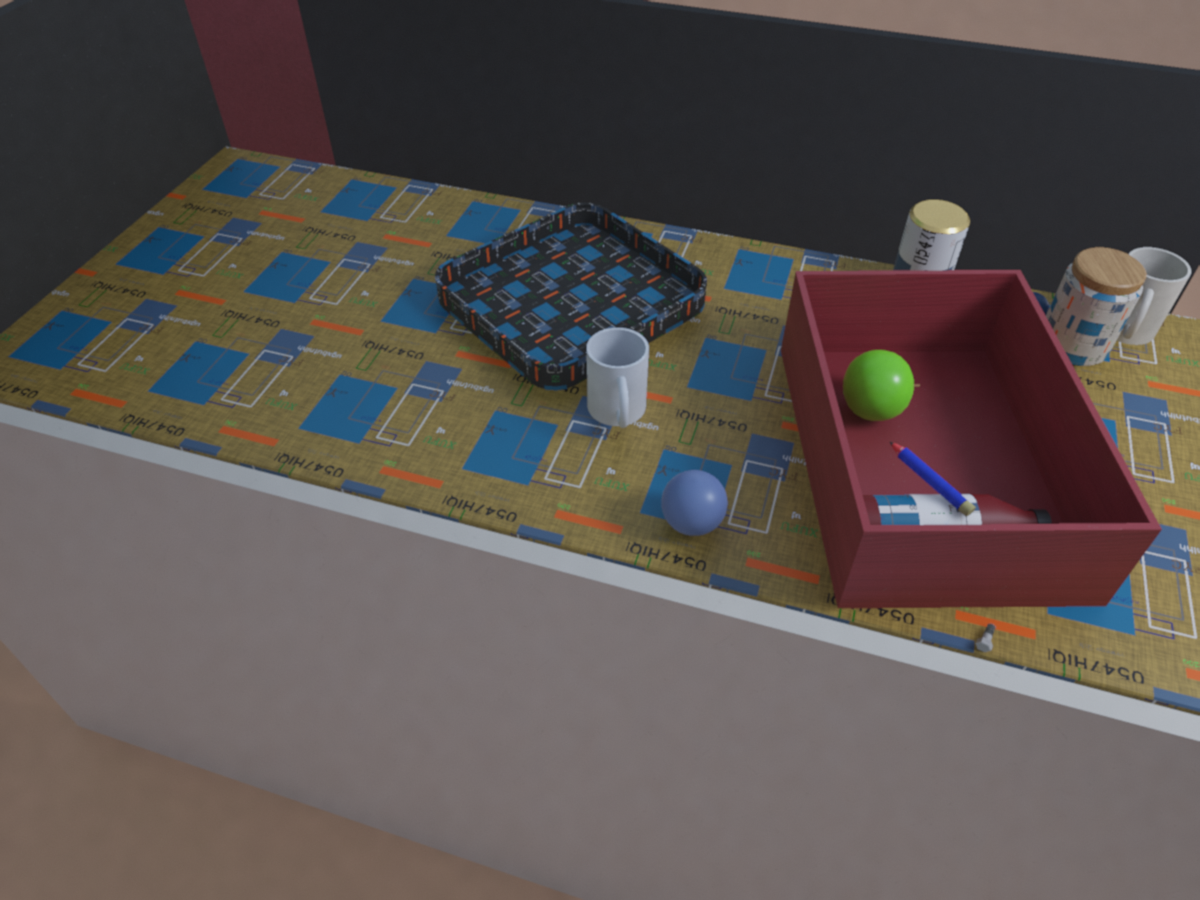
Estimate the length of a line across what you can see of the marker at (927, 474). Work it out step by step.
True span ≈ 10.3 cm
Edge pixels: (890, 442), (971, 512)
Span in pixels = sqrt((971 - 890)^2 + (512 - 442)^2) = 107 px
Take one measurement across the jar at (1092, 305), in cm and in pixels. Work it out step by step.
True span ≈ 8.3 cm
Edge pixels: (1058, 288), (1125, 322)
Span in pixels = sqrt((1125 - 1058)^2 + (322 - 288)^2) = 75 px
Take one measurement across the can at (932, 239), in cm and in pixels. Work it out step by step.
True span ≈ 7.2 cm
Edge pixels: (904, 231), (960, 247)
Span in pixels = sqrt((960 - 904)^2 + (247 - 231)^2) = 58 px
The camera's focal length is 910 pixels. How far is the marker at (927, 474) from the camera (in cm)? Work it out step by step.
Distance = focal length * true span / span in pixels = 910 * 10.3 / 107 = 87.6 cm
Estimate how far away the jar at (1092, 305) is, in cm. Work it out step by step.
Distance = focal length * true span / span in pixels = 910 * 8.3 / 75 = 100.7 cm
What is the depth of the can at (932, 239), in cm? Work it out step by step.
Distance = focal length * true span / span in pixels = 910 * 7.2 / 58 = 113.0 cm
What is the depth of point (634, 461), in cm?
101.1
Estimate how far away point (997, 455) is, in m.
1.013
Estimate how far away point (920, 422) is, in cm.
104.8
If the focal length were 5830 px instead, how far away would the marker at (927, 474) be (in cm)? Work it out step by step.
Distance = focal length * true span / span in pixels = 5830 * 10.3 / 107 = 561.2 cm
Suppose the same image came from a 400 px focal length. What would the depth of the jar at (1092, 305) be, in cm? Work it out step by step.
Distance = focal length * true span / span in pixels = 400 * 8.3 / 75 = 44.3 cm
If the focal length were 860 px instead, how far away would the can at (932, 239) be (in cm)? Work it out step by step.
Distance = focal length * true span / span in pixels = 860 * 7.2 / 58 = 106.8 cm
